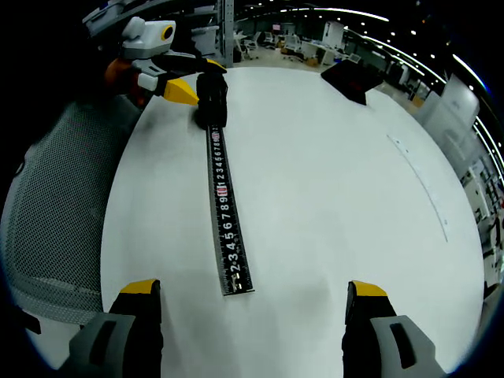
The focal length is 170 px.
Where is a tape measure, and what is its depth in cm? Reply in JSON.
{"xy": [230, 250], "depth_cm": 14.1}
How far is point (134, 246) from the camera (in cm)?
14.6
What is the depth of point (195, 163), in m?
0.21
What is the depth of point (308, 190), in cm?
19.2
